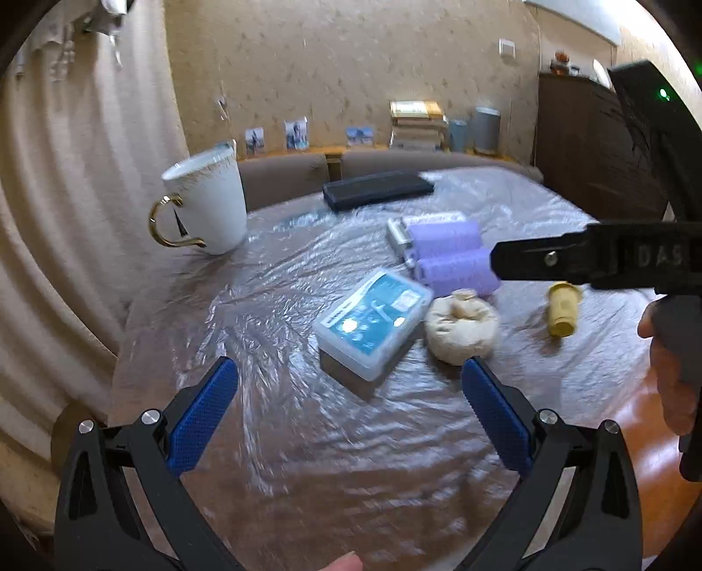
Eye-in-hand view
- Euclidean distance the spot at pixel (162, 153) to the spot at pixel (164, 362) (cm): 145.1
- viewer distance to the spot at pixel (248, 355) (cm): 18.9
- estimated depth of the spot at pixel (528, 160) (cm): 108.3
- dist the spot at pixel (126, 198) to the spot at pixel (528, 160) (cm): 201.2
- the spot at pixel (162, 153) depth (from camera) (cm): 106.5
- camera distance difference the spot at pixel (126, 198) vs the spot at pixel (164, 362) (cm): 68.9
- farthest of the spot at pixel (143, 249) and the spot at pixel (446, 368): spot at pixel (143, 249)
